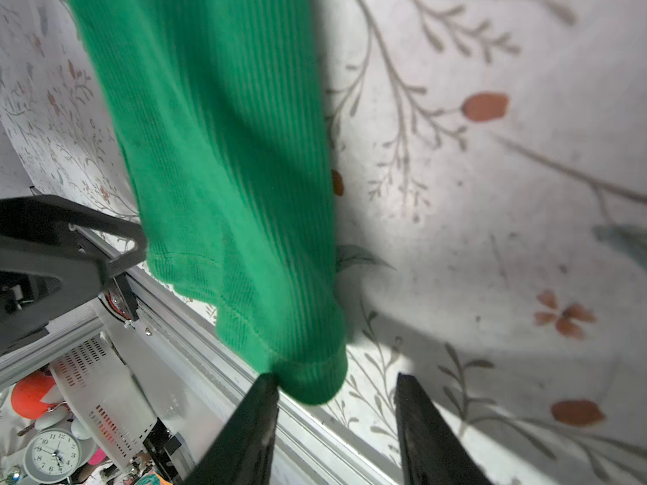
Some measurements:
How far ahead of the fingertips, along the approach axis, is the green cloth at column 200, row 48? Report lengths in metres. roughly 0.029 metres
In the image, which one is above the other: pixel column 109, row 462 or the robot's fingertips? the robot's fingertips
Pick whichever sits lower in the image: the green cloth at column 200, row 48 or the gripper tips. the gripper tips
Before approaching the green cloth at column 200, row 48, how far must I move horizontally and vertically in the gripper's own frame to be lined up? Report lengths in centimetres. left: 3.6 centimetres; up: 9.3 centimetres
